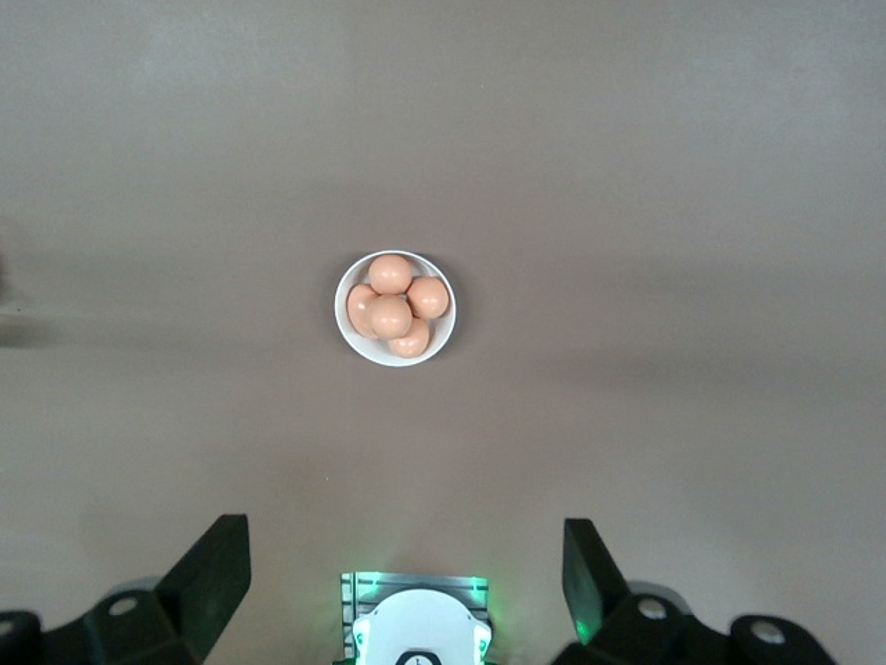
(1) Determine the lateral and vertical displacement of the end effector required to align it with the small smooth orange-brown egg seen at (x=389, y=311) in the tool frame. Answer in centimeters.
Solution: Left 3.8 cm; up 4.3 cm
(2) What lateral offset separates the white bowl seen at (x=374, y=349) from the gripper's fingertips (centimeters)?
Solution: Left 6.0 cm
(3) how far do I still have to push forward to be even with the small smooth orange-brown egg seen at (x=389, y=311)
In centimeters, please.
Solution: Roughly 33.8 cm
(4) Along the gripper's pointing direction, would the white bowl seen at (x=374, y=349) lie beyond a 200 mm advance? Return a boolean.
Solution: True
